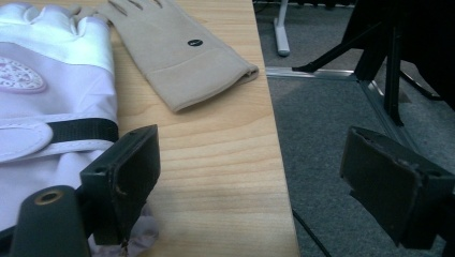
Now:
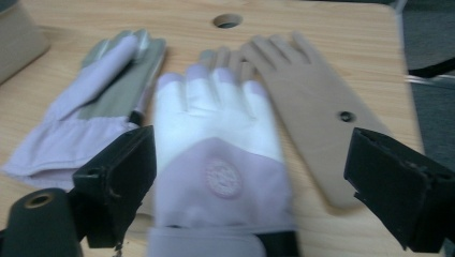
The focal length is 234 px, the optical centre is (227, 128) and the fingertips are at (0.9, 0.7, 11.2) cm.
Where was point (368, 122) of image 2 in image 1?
[214, 44]
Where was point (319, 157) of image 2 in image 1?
[163, 75]
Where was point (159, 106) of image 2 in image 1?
out of view
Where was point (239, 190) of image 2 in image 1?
[36, 88]
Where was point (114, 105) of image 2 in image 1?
out of view
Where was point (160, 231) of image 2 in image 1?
out of view
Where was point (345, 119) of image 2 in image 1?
[191, 44]
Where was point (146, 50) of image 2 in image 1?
out of view
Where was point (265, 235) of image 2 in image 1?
[60, 122]
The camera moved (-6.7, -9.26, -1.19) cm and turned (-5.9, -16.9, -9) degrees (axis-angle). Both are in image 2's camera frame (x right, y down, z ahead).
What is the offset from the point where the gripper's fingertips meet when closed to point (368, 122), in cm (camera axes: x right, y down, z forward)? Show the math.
In image 1: (214, 44)
Lens distortion: small
Without the rotation = (214, 44) rotated by (5.9, 16.9, 9) degrees = (302, 16)
Disparity in y = 16 − 122 = -106 px
Pixels from centre = 16 − 128 = -112 px
Depth = (focal length × move down − pixels from centre × move ahead) ÷ disparity = (234 × (-9.26) − (-112) × (-1.19)) ÷ (-106) = (-2166.84 − 133.28) ÷ (-106) = -2300.12 ÷ (-106) = 21.7 cm
Right of the camera = (x − centre x) × depth ÷ focal length = (368 − 227) × 21.7 ÷ 234 = 13.1 cm
Down from the camera = (y − centre y) × depth ÷ focal length = (122 − 128) × 21.7 ÷ 234 = -0.6 cm
From the fingertips = (right, down, depth) − fingertips = (13.1, -0.6, 21.7) − (0.9, 0.7, 11.2) = (12.2, -1.3, 10.5) cm
Is that point where the fingertips would close? no
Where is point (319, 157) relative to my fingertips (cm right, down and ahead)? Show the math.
In image 1: (163, 75)
Lens distortion: small
Without the rotation = (163, 75) rotated by (5.9, 16.9, 9) degrees = (243, 47)
Disparity in y = 47 − 157 = -110 px
Pixels from centre = 47 − 128 = -81 px
Depth = (focal length × move down − pixels from centre × move ahead) ÷ disparity = (234 × (-9.26) − (-81) × (-1.19)) ÷ (-110) = (-2166.84 − 96.39) ÷ (-110) = -2263.23 ÷ (-110) = 20.6 cm
Right of the camera = (x − centre x) × depth ÷ focal length = (319 − 227) × 20.6 ÷ 234 = 8.1 cm
Down from the camera = (y − centre y) × depth ÷ focal length = (157 − 128) × 20.6 ÷ 234 = 2.6 cm
From the fingertips = (right, down, depth) − fingertips = (8.1, 2.6, 20.6) − (0.9, 0.7, 11.2) = (7.2, 1.9, 9.4) cm
Is that point where the fingertips would close? no
